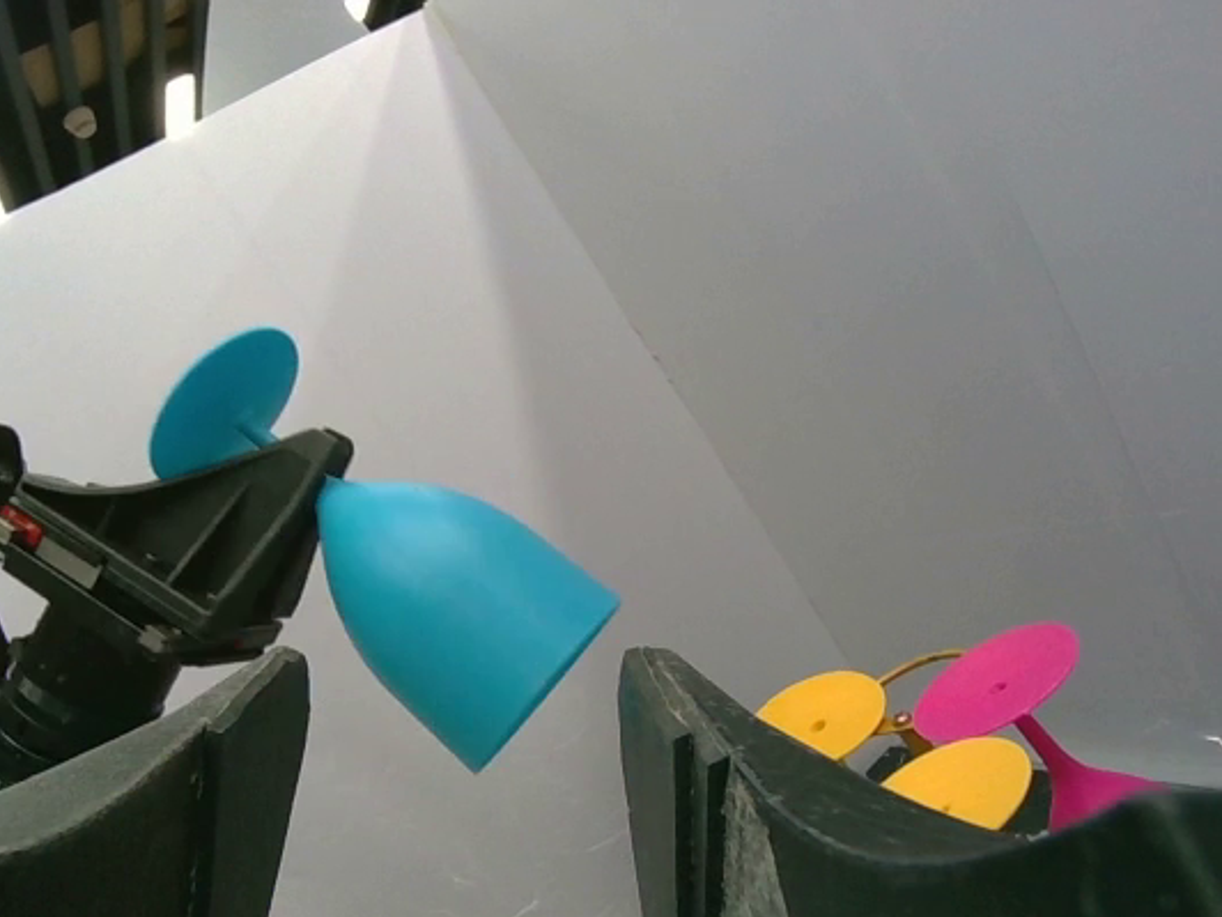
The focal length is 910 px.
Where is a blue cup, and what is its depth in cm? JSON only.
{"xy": [467, 614], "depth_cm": 28.7}
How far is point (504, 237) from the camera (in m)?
0.942
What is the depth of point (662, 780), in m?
0.112
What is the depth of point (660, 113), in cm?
79.6
